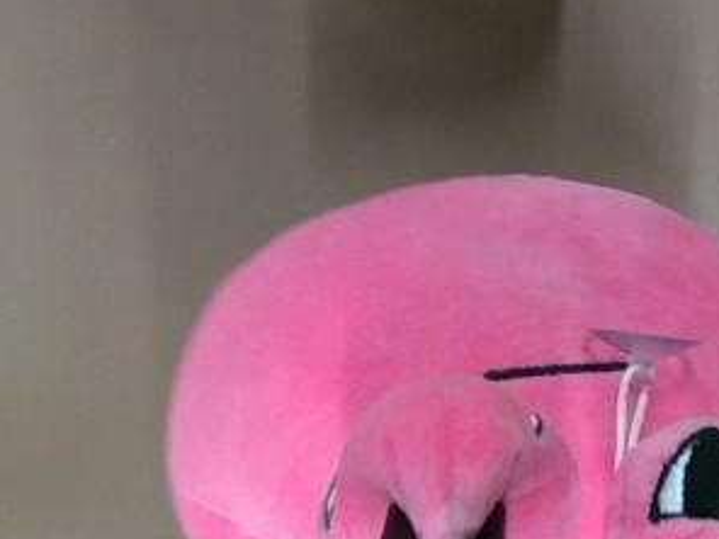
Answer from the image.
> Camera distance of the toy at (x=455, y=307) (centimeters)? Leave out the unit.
18.9
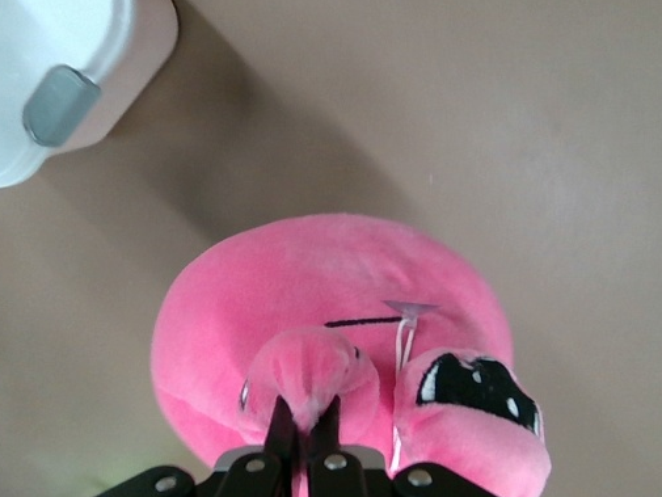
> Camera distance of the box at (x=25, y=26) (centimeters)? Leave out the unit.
37.6
